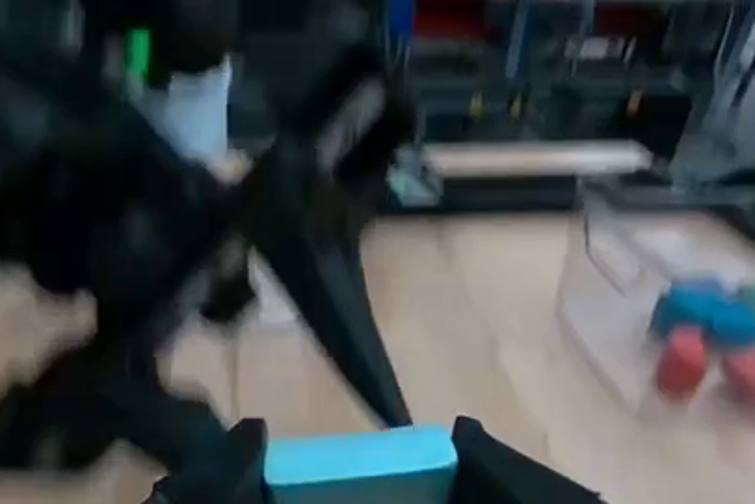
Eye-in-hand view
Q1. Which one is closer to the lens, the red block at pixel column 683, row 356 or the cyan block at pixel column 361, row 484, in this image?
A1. the cyan block

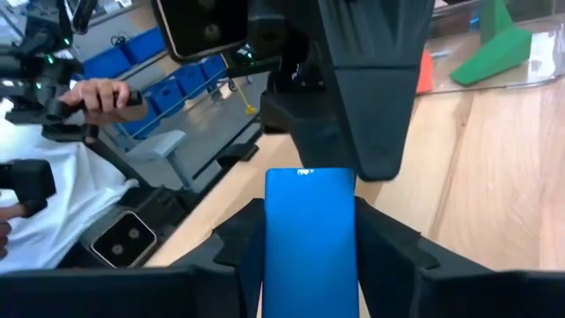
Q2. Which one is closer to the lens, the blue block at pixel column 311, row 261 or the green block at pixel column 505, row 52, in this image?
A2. the blue block

